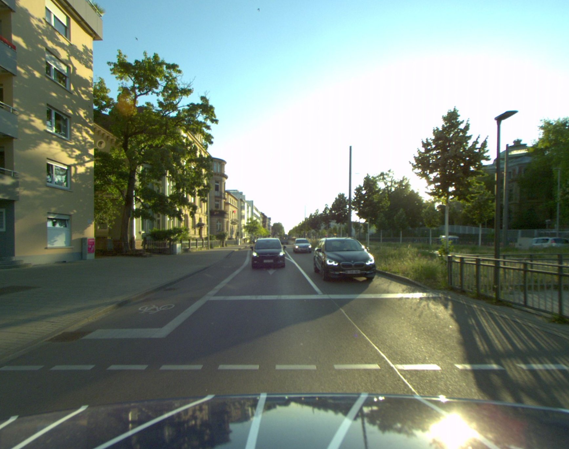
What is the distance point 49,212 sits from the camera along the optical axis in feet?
47.4

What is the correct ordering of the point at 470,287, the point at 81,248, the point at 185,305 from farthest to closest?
the point at 81,248 → the point at 470,287 → the point at 185,305

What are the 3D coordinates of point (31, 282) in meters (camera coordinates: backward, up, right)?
(-9.71, -2.04, -8.89)

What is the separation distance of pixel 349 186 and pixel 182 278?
19.8 meters

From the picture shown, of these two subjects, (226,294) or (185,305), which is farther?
(226,294)

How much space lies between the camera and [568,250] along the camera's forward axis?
22.0 metres

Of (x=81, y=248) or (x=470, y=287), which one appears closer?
(x=470, y=287)

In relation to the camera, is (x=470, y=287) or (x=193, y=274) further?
(x=193, y=274)

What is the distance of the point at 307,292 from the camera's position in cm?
913

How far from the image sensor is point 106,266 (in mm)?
15208

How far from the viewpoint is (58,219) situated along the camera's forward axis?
49.8ft

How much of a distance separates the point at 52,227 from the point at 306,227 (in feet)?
186

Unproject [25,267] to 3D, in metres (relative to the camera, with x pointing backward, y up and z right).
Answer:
(-12.29, -1.90, -11.49)

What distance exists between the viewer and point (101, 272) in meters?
12.5

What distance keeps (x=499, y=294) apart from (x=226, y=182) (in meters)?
55.0

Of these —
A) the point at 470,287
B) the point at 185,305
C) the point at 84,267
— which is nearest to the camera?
the point at 185,305

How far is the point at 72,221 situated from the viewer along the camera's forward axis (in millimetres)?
16142

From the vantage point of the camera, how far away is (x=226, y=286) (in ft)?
34.2

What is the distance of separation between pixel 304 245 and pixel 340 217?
15.6ft

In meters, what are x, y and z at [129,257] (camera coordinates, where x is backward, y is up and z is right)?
(-20.27, -2.39, -11.05)

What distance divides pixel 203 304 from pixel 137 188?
18.7m

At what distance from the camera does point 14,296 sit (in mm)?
7511

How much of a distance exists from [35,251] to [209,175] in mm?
12031
